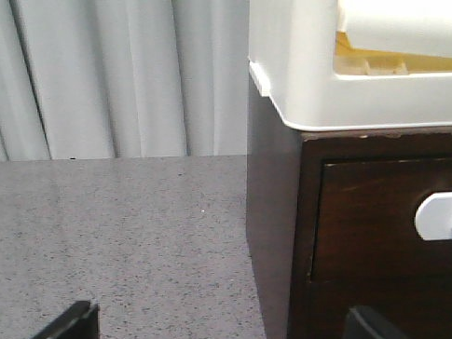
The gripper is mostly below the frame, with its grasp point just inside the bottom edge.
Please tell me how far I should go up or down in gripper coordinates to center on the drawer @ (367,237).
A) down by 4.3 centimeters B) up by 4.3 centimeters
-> A
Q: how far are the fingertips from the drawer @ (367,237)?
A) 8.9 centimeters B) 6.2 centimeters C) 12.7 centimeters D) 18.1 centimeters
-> D
